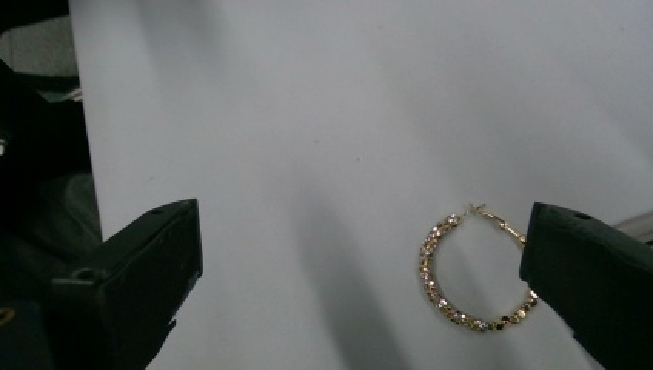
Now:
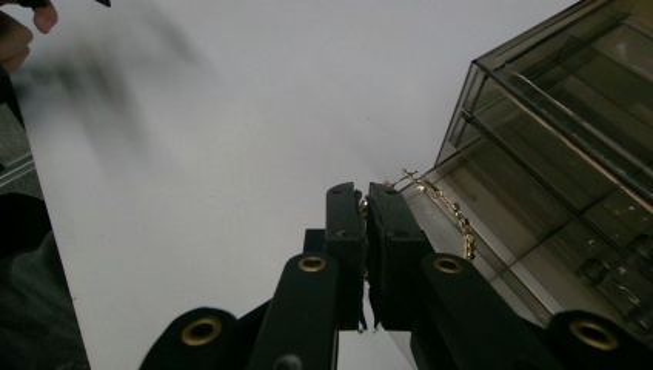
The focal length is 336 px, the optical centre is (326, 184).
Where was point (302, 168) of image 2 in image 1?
[479, 112]
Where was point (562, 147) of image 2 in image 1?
out of view
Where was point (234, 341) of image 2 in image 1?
on the gripper
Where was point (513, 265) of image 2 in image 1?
out of view
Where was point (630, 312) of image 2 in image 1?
out of view
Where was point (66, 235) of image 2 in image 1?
[108, 169]
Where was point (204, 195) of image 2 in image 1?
[303, 136]
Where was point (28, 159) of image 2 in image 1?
hidden
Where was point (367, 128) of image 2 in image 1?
[617, 49]
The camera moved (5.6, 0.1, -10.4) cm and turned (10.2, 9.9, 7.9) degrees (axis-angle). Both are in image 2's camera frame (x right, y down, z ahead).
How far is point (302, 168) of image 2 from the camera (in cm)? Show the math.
Match in image 1: (479, 112)
Lens distortion: small
Corrected for the turn = (479, 112) rotated by (-10.2, -9.9, -7.9) degrees = (404, 160)
Disparity in x = 404 - 302 = 102 px
Pixels from centre = 404 - 326 = 78 px
Depth = (focal length · move right - pixels from centre · move ahead) / disparity = (336 · 5.6 - 78 · (-10.4)) / 102 = (1881.6 - (-811.2)) / 102 = 2692.8 / 102 = 26.4 cm
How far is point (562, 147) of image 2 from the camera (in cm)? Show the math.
Match in image 1: out of view, so can't triangulate
Depth by eye ≈ 14.4 cm
